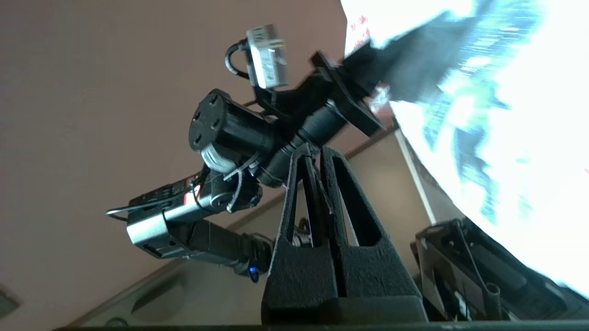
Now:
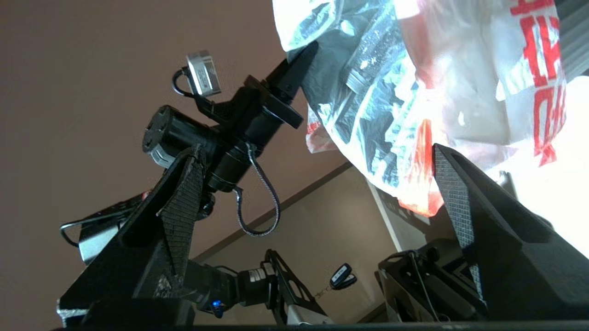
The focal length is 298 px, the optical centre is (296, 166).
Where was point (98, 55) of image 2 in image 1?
[135, 24]
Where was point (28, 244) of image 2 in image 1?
[81, 208]
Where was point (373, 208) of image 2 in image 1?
[409, 181]
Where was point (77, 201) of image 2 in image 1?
[122, 168]
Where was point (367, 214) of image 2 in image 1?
[402, 186]
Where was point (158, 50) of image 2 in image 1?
[192, 17]
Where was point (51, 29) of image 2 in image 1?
out of view
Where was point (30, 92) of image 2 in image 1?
[74, 62]
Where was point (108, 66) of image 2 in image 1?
[144, 35]
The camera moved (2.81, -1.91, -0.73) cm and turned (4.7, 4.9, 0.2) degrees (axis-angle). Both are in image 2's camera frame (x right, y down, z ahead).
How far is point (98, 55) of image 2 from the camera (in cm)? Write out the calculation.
In image 1: (135, 24)
Lens distortion: small
With the camera's turn undone = (135, 24) rotated by (-4.7, -4.9, -0.2) degrees = (107, 47)
Parallax in x = 107 − 98 = 9 px, too small to triangulate
Depth by eye ≈ 78.7 cm
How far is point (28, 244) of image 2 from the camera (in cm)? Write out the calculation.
In image 1: (81, 208)
Lens distortion: small
With the camera's turn undone = (81, 208) rotated by (-4.7, -4.9, -0.2) degrees = (36, 238)
Parallax in x = 36 − 28 = 8 px, too small to triangulate
Depth by eye ≈ 72.8 cm
